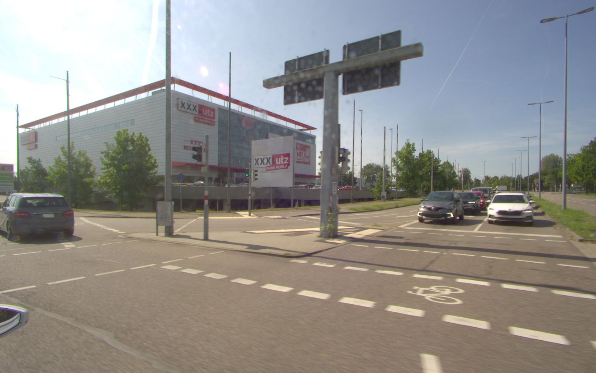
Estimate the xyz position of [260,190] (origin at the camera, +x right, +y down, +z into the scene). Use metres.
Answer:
(-4.34, -0.23, 35.19)

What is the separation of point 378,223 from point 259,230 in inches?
246

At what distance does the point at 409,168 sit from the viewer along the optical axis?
56.3m

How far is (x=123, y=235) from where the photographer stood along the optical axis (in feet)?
38.2

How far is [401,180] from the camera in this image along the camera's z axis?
192 ft

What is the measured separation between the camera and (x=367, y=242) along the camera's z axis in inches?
393

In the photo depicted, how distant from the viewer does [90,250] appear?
330 inches

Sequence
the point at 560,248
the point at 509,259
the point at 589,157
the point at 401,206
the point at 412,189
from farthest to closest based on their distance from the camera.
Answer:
1. the point at 589,157
2. the point at 412,189
3. the point at 401,206
4. the point at 560,248
5. the point at 509,259

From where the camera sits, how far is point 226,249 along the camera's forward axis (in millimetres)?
8769

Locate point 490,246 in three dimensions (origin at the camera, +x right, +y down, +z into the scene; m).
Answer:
(5.67, 1.54, 9.01)

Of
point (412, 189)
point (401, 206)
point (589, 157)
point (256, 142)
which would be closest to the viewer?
point (256, 142)

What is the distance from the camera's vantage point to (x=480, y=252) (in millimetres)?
8086

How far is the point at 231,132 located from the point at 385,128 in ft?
83.2

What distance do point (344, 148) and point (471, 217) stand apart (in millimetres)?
12828

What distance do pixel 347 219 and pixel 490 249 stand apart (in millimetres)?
10002

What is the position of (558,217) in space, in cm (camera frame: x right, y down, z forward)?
(1400, 131, 1642)

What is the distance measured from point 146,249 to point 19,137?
132ft

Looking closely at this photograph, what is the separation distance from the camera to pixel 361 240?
10490 mm

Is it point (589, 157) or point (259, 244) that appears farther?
point (589, 157)

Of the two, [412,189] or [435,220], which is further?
[412,189]

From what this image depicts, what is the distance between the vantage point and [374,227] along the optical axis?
547 inches

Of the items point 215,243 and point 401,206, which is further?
point 401,206

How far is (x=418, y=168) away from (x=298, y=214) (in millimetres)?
41028
